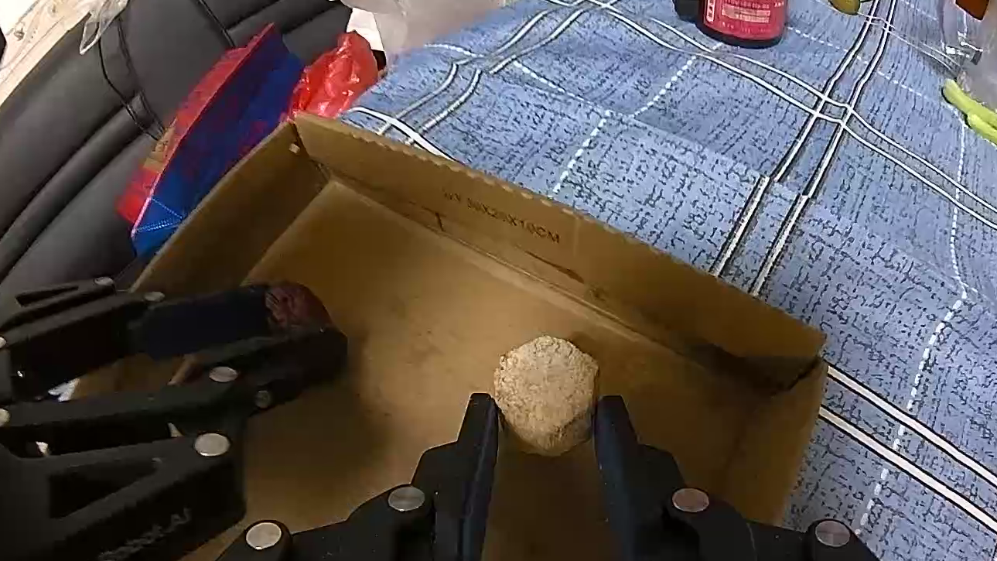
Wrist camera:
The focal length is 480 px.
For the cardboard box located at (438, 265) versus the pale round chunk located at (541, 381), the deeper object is the cardboard box.
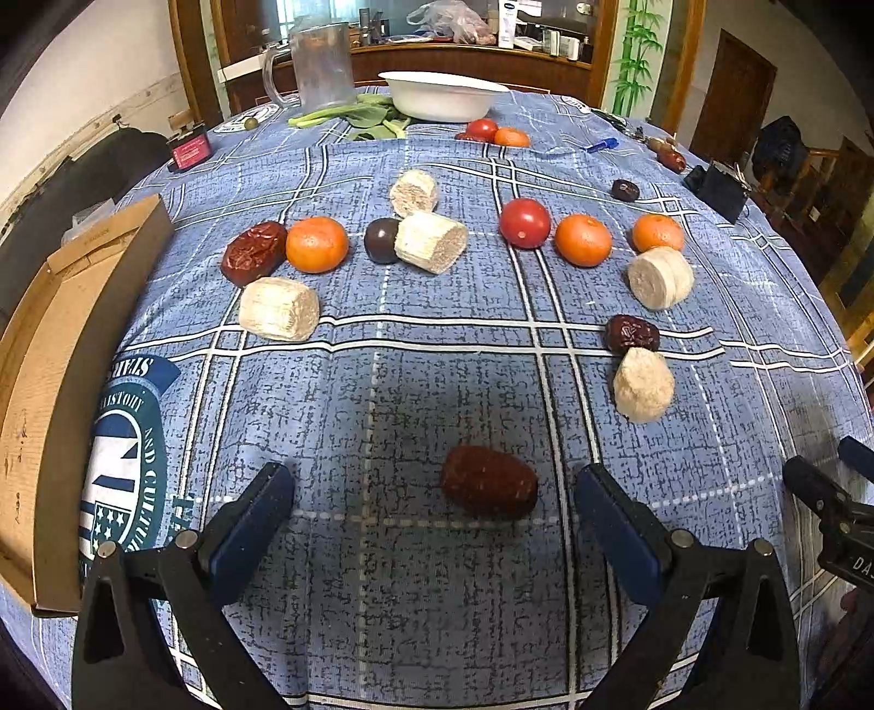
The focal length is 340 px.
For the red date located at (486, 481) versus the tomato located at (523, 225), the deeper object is the tomato.
